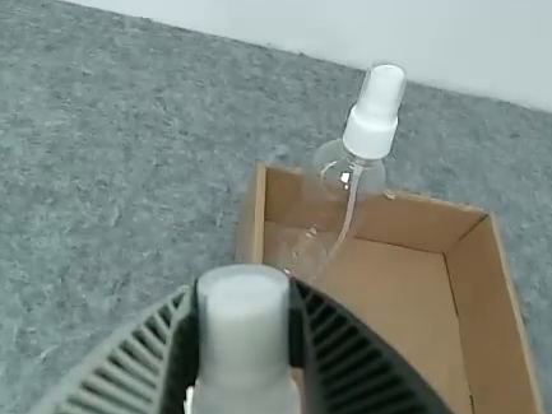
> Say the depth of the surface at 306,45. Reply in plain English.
From the lens, the surface at 306,45 is about 58.3 cm away.
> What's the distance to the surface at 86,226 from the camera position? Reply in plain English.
The distance between the lens and the surface at 86,226 is 37.5 cm.
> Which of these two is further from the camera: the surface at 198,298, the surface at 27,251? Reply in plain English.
Between the surface at 198,298 and the surface at 27,251, the one lying at greater depth is the surface at 27,251.
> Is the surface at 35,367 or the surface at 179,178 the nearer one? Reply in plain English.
In the comparison between the surface at 35,367 and the surface at 179,178, the closer to the camera is the surface at 35,367.
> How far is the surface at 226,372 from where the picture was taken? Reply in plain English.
In camera coordinates, the surface at 226,372 has a depth of 12.6 cm.
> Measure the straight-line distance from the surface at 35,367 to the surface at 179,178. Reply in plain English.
The real-world distance between the surface at 35,367 and the surface at 179,178 is approximately 16.1 cm.
